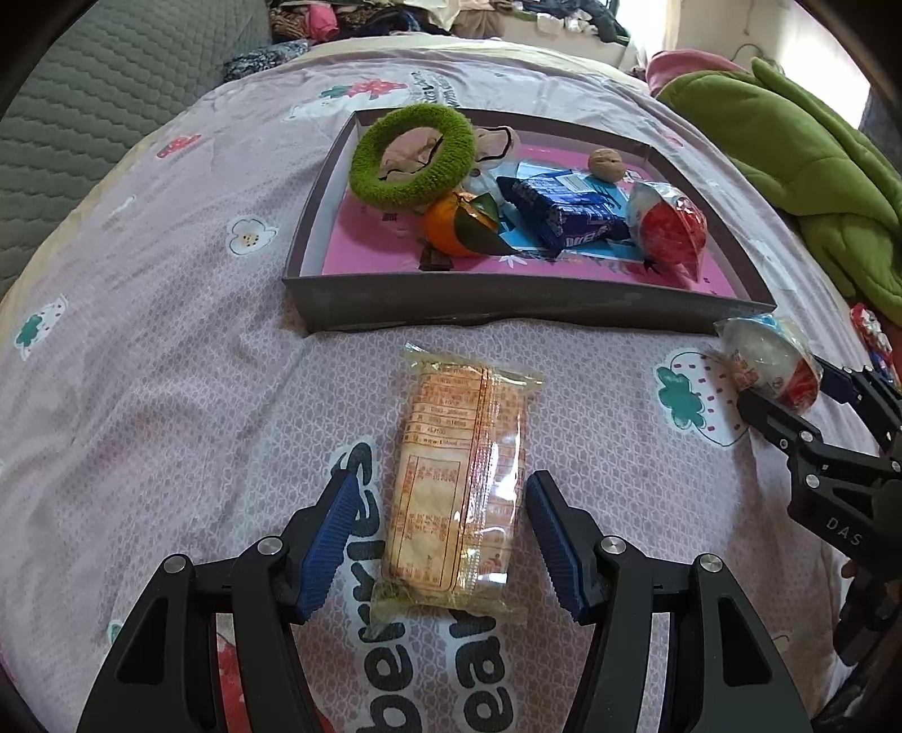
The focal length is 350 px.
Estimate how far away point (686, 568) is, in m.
0.065
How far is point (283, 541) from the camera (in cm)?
7.4
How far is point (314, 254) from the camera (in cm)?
16.3
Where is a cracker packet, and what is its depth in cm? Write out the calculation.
Location: (460, 485)
Opposite edges: (394, 489), (520, 506)
Size in the image = sqrt((520 - 394)**2 + (506 - 489)**2) = 127 px
Actual size ~ 3.8 cm
Distance = focal length * actual size / size in the image = 350 * 3.8 / 127 = 10.5 cm
